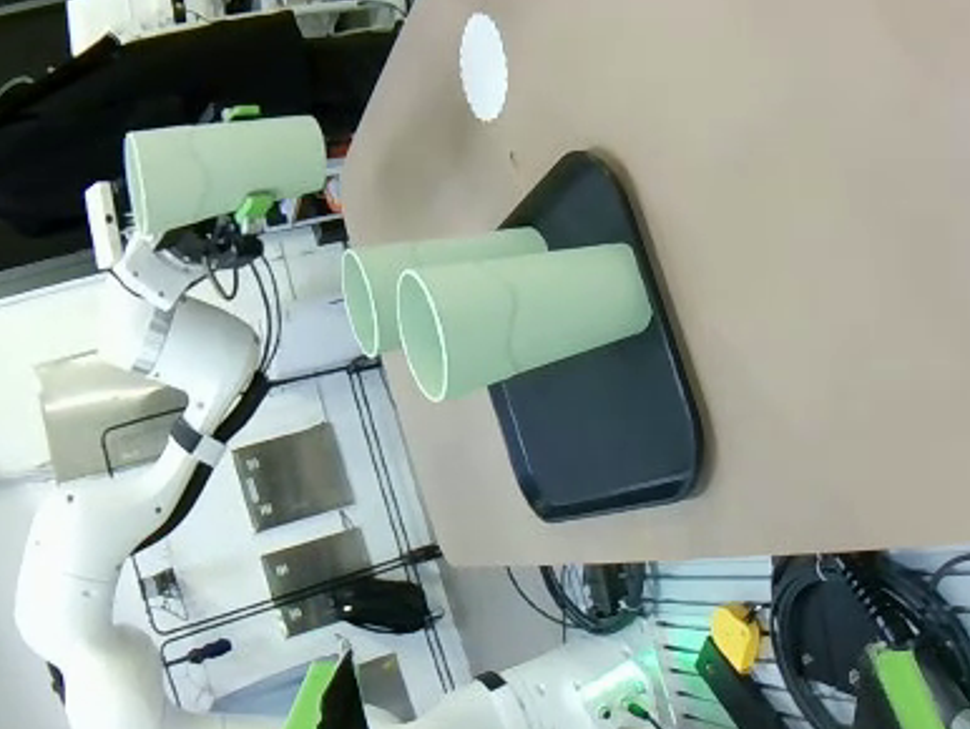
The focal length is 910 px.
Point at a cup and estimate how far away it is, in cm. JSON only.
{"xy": [478, 323], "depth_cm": 54.6}
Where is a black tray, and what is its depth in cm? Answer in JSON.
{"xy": [601, 426], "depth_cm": 73.2}
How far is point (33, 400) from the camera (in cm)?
383.4
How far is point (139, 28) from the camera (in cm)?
286.0
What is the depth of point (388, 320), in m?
0.66
